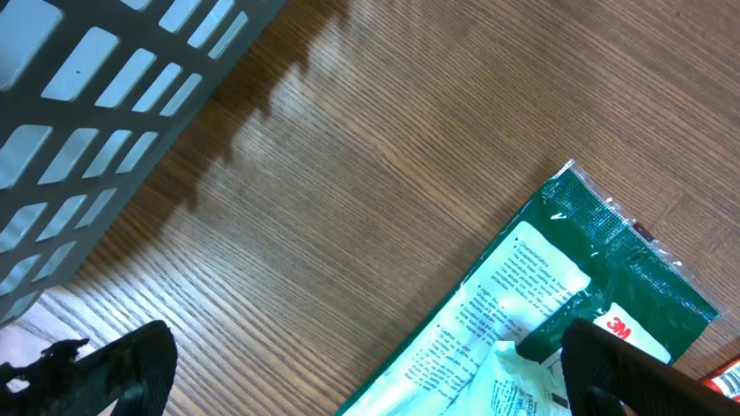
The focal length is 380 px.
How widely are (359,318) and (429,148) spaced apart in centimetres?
11.6

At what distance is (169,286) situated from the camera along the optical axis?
0.24 metres

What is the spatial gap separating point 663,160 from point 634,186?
0.02 metres

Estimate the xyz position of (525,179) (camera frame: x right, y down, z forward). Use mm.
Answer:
(94, -18, 230)

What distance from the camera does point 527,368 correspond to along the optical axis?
0.21 metres

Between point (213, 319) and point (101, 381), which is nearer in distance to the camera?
point (101, 381)

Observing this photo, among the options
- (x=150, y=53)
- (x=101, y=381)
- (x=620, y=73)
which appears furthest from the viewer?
(x=620, y=73)

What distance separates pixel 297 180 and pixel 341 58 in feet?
0.26

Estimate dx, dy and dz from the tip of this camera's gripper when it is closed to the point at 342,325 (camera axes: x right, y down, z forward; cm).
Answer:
(-1.8, 4.1, 14.6)

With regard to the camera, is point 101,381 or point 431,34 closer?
point 101,381

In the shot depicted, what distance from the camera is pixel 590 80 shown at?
0.23 meters

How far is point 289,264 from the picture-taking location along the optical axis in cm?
23.9

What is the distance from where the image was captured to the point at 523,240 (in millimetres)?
221

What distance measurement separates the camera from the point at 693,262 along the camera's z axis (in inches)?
9.08

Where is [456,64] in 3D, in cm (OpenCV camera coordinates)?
(5.1, -8.8, 22.7)

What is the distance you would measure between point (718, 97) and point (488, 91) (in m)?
0.14

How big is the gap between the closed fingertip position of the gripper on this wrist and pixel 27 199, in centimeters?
13.8

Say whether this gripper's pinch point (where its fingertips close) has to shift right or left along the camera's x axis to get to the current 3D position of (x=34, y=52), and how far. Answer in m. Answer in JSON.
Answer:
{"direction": "left", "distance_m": 0.087}

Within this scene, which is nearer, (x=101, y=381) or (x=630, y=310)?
(x=101, y=381)

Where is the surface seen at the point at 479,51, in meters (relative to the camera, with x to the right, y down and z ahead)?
(0.065, -0.095, 0.226)

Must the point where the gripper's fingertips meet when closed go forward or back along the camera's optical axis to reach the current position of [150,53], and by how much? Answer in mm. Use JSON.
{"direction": "forward", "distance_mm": 47}

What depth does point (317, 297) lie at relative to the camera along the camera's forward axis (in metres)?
0.24

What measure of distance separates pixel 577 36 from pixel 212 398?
1.072ft

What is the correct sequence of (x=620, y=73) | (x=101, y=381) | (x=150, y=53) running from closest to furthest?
(x=101, y=381)
(x=150, y=53)
(x=620, y=73)

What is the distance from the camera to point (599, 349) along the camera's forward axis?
80mm

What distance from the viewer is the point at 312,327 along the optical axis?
0.24 metres

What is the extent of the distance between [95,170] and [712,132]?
13.24 inches
